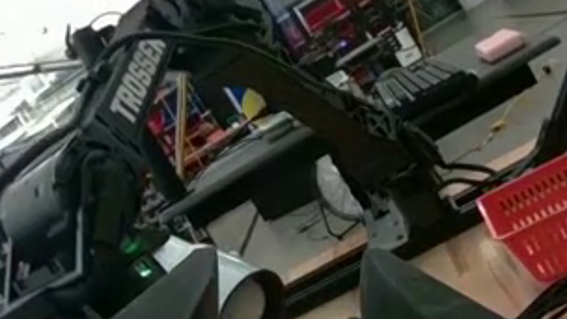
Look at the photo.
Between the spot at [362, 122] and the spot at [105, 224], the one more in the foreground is the spot at [105, 224].
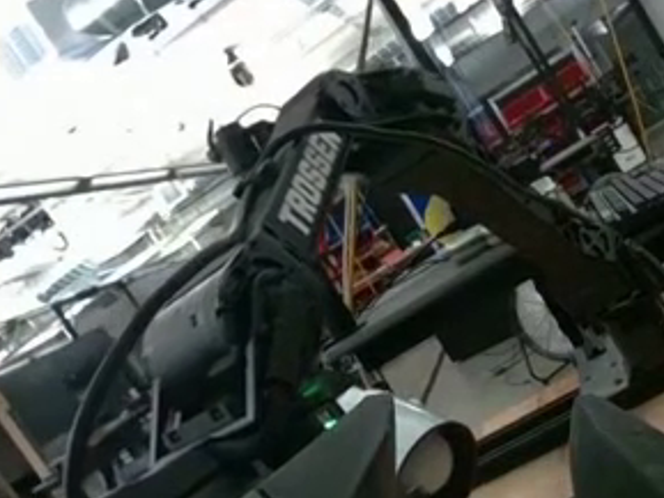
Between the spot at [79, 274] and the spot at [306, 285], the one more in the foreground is the spot at [306, 285].
